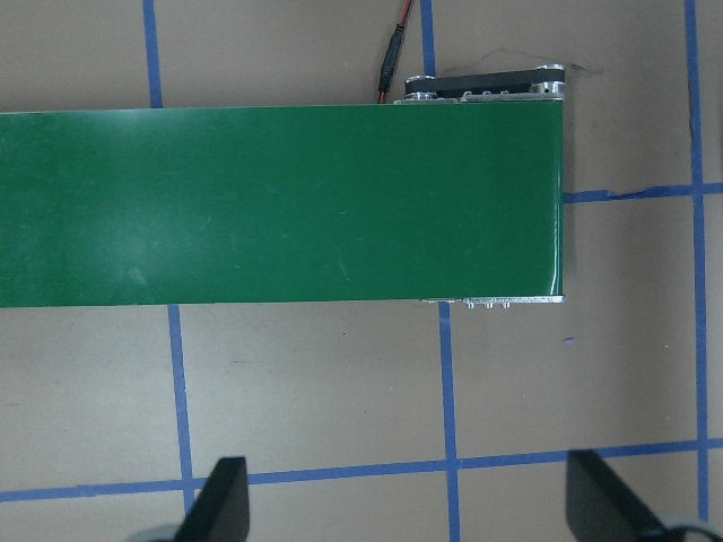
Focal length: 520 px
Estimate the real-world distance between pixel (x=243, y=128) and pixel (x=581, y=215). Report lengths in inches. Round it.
12 in

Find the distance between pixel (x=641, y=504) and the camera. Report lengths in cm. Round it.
11 cm

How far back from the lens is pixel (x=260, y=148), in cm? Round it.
40 cm

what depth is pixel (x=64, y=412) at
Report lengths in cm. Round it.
47 cm

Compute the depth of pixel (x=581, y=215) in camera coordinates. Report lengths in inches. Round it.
19 in

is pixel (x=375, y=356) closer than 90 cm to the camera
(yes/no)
yes

